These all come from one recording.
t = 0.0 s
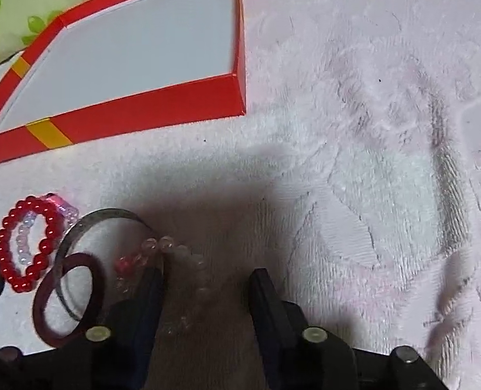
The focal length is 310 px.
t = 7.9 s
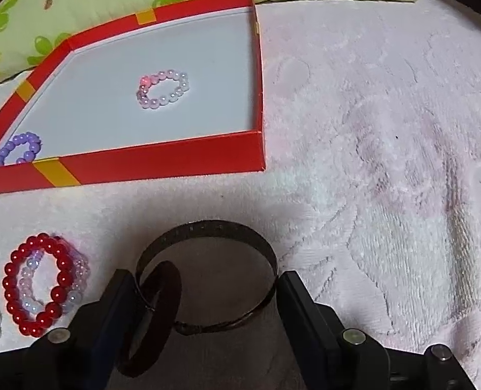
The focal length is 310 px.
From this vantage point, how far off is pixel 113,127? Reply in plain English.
Looks like 22.7 cm.

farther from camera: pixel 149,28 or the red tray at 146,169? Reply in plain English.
Pixel 149,28 is the more distant one.

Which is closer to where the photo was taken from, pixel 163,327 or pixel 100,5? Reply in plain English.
Looks like pixel 163,327.

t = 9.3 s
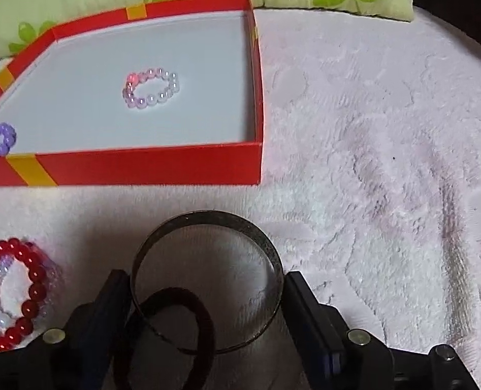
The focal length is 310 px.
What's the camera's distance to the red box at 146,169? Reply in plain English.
The depth is 15.9 cm.

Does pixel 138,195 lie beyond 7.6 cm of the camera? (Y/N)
Y

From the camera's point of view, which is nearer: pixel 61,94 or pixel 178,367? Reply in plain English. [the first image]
Pixel 178,367 is in front.

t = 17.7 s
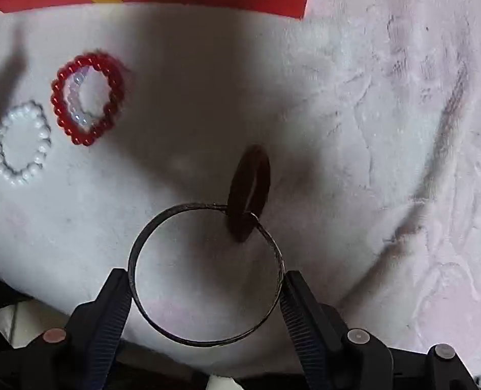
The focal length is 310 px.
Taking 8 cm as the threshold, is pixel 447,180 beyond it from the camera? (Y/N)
Y

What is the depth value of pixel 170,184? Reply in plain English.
Approximately 18.6 cm.

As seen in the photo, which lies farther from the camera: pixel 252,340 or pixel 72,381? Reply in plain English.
Pixel 252,340 is the more distant one.

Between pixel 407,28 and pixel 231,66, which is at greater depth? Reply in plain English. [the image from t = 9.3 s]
My answer is pixel 407,28.

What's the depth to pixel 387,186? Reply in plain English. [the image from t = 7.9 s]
Close to 16.5 cm.

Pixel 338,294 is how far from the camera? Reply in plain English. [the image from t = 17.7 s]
The camera is 18.5 cm from pixel 338,294.

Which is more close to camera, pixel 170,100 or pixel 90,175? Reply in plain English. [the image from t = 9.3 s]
Pixel 90,175 is the nearer one.

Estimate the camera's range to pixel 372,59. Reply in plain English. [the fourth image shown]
It's 17.4 cm away.

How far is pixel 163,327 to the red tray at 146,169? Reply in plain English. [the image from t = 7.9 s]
They're about 9.8 cm apart.

